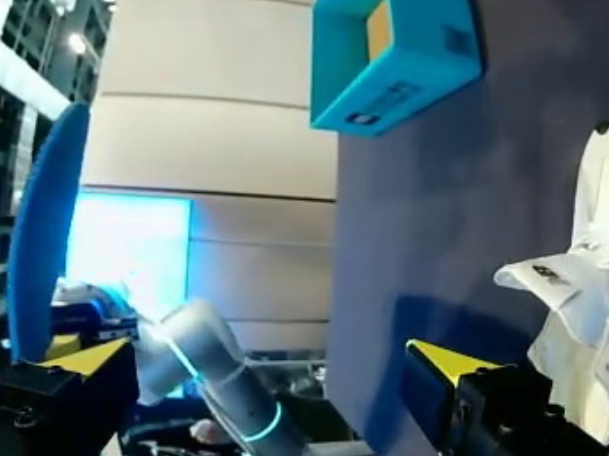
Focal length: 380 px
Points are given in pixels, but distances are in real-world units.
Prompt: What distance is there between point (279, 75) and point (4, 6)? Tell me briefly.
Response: About 398cm, straight-line.

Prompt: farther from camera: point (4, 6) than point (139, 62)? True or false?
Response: true

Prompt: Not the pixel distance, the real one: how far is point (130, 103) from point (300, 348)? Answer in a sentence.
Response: It comes to 180cm.

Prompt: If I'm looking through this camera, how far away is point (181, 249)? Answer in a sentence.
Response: I'd say 179cm.

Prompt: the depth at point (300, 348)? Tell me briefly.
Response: Looks like 217cm.

